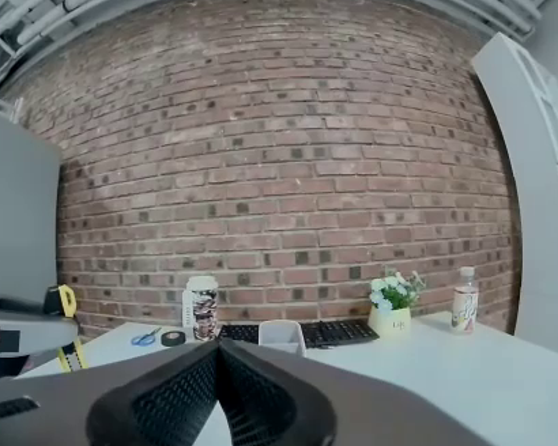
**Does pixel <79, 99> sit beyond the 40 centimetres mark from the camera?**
Yes

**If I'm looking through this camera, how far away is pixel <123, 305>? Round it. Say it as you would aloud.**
Fifty-eight centimetres

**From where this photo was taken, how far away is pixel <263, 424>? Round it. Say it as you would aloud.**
Six centimetres

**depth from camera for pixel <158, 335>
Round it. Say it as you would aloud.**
Fifty centimetres

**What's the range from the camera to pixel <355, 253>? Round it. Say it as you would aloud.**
Sixty-eight centimetres

